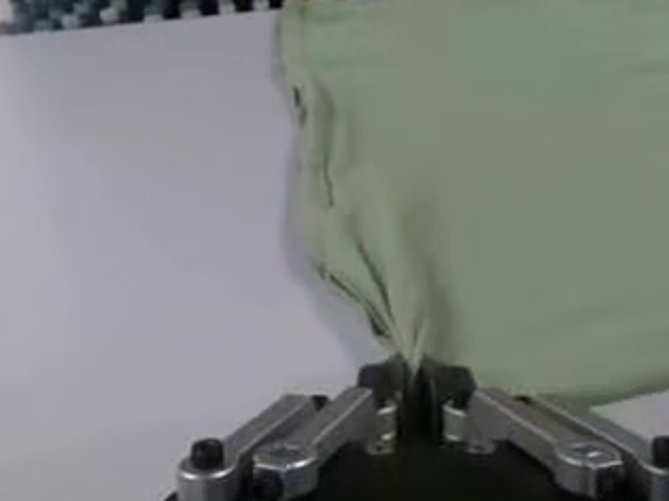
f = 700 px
How far away from the viewer does the surface at x=145, y=28 sit? Answer in centimetres. Leave out the unit.
Answer: 58.1
What is the distance between the camera and the surface at x=587, y=257? Answer in centimetres. Leave out the unit.
Answer: 29.1
Quick sanity check: the surface at x=555, y=230 more than 24 centimeters out from the camera? Return a boolean.
Answer: true
how far away is the surface at x=15, y=92 from the camera in this shot
Answer in centimetres. Leave out the unit.
Answer: 49.2
What's the camera's distance to the surface at x=661, y=211? Answer in centimetres. Leave out the unit.
Answer: 31.4
Guess how far the surface at x=376, y=105 is from the lens. Answer in centimetres. Leave out the unit.
Answer: 41.8
what depth is the surface at x=39, y=232 at
Answer in centimetres. Leave out the unit.
Answer: 35.1
distance the surface at x=555, y=230 and the surface at x=376, y=105
Answer in centimetres. Leave out the unit.
Answer: 15.3
